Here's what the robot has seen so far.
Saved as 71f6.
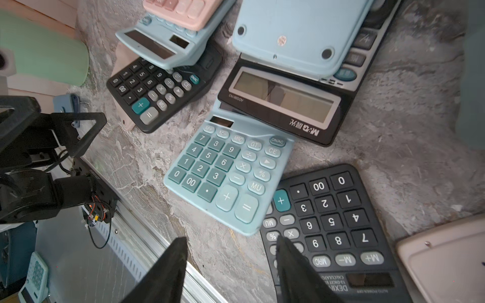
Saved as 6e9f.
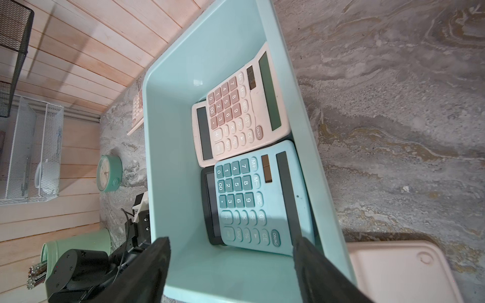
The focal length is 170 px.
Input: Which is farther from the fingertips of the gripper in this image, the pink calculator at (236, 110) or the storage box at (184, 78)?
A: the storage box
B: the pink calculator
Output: A
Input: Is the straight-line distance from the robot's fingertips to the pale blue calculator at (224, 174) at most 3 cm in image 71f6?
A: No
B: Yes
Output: A
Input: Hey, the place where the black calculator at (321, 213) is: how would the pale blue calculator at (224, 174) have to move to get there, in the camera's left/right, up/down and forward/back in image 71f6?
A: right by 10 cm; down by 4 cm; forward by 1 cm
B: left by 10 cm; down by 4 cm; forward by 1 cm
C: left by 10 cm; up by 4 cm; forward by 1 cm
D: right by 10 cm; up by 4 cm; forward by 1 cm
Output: A
